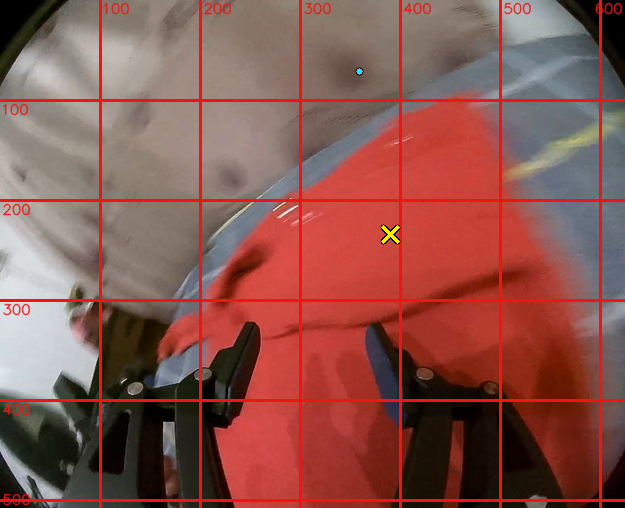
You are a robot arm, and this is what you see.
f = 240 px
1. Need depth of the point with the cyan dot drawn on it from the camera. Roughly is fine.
Approx. 9 inches.
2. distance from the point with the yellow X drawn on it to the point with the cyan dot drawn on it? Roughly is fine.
Approx. 9 inches.
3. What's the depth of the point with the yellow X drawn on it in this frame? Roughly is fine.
Approx. 7 inches.
